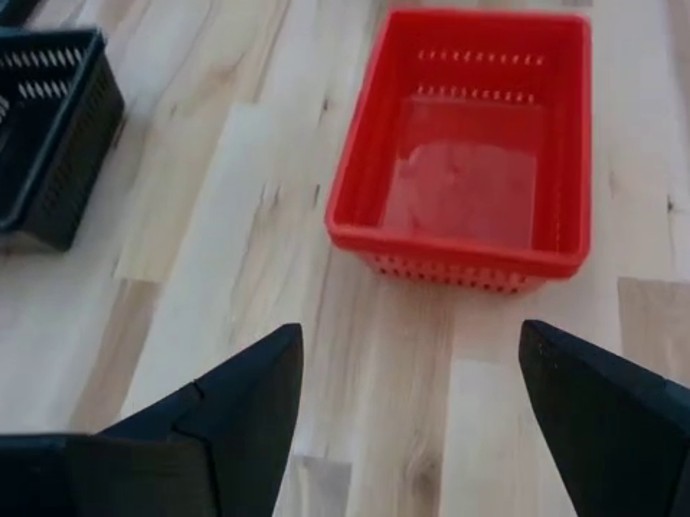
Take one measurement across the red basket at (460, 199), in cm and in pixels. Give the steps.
Actual span ≈ 11.5 cm
Edges: (346, 145), (589, 155)
Span in the image = √((589 - 346)² + (155 - 145)²) = 243 px
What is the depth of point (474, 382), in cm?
24.5
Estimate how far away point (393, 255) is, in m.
0.224
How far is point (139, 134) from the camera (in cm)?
34.8
